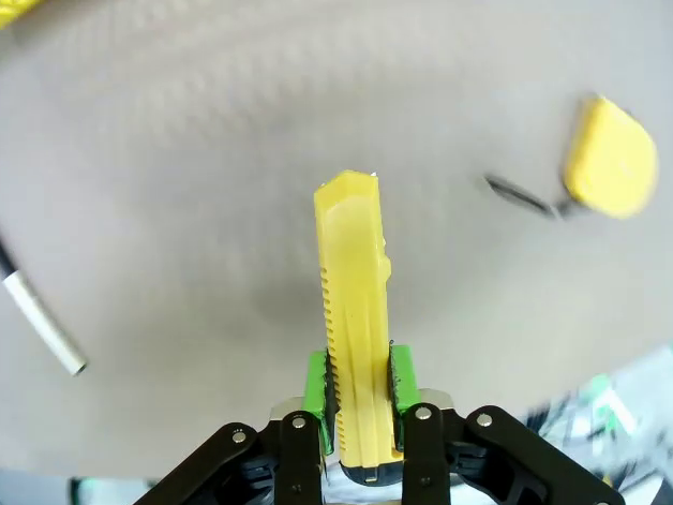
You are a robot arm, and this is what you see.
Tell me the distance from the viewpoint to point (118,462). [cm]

28

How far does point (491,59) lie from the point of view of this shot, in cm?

17

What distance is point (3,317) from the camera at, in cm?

22

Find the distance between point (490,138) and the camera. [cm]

19

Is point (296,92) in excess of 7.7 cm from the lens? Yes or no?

yes

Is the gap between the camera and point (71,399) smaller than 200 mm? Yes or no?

no

